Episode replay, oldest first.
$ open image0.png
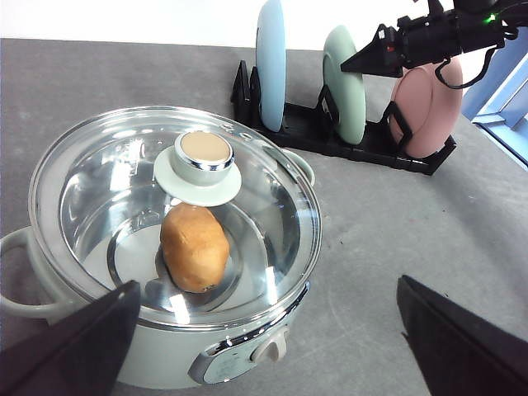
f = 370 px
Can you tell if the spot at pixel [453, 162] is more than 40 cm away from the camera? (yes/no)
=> yes
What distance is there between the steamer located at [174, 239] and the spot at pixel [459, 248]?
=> 48.9 cm
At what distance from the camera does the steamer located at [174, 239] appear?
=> 34.6 cm
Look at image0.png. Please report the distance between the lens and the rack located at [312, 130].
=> 70.1 cm
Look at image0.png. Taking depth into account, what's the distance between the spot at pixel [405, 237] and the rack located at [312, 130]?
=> 25.5 cm
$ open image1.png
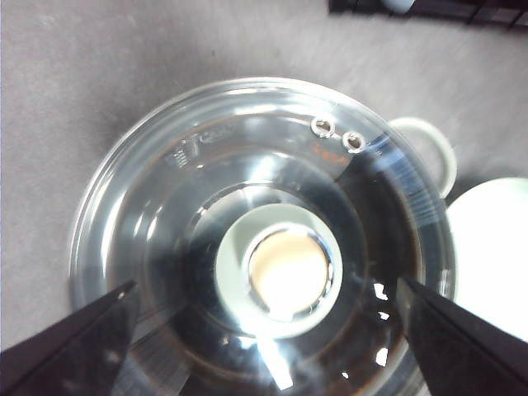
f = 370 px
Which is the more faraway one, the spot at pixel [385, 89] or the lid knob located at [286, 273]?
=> the spot at pixel [385, 89]
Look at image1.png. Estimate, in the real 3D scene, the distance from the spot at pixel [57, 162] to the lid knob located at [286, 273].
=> 29.0 cm
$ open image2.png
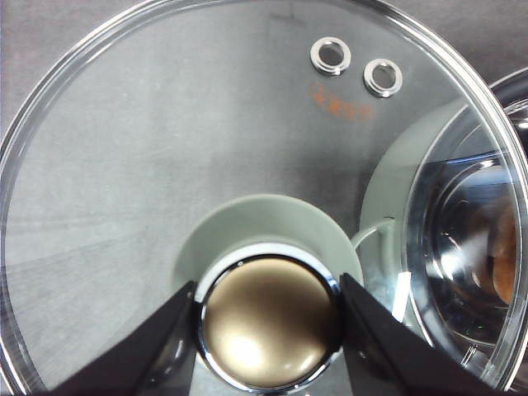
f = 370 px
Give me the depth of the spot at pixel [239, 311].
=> 10.4 cm
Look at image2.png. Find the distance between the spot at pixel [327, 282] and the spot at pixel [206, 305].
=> 3.5 cm
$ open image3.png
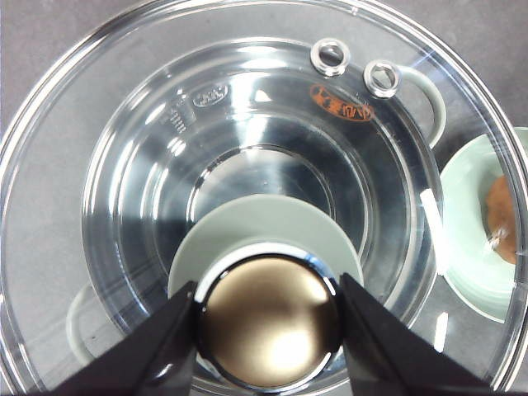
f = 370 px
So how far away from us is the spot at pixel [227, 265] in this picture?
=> 10.5 cm
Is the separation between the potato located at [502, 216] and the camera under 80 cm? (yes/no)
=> yes
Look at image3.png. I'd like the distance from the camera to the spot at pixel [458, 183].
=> 40.2 cm
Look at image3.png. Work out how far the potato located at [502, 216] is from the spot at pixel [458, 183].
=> 5.3 cm
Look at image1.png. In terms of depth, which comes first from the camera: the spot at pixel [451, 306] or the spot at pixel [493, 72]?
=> the spot at pixel [451, 306]
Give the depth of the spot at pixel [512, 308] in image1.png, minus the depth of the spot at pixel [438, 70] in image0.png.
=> -19.7 cm
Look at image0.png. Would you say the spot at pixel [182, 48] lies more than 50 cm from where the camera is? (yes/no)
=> yes
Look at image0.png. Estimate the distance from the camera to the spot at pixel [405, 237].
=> 60.2 cm
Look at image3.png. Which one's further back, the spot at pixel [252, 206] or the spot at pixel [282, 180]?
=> the spot at pixel [282, 180]
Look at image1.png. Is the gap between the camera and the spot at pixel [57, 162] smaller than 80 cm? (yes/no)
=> yes
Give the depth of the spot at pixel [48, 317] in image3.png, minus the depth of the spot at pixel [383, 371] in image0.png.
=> -5.7 cm
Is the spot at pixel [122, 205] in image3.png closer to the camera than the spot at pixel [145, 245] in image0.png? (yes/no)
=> yes
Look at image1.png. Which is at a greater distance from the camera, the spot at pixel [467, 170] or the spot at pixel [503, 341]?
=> the spot at pixel [467, 170]
